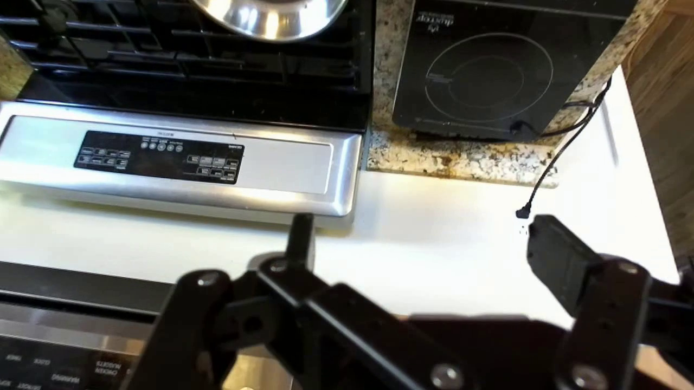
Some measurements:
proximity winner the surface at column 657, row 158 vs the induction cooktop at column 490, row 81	the induction cooktop at column 490, row 81
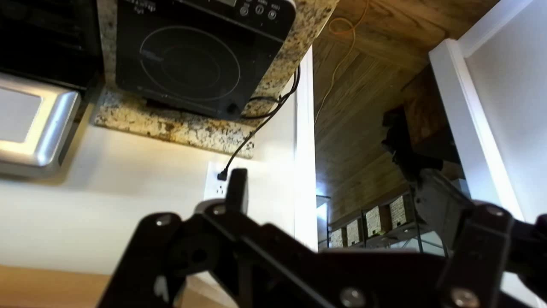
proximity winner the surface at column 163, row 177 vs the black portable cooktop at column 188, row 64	the black portable cooktop at column 188, row 64
